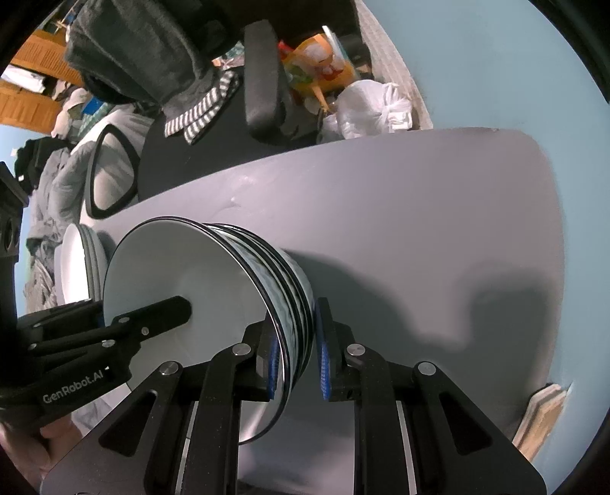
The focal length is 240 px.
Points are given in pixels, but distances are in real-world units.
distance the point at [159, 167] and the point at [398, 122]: 60 cm
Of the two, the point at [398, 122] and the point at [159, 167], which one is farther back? The point at [159, 167]
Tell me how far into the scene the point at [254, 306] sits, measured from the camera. 14 cm
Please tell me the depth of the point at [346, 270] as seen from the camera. 16 cm
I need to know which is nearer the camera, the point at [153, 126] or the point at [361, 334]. The point at [361, 334]
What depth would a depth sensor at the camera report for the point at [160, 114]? 53 cm
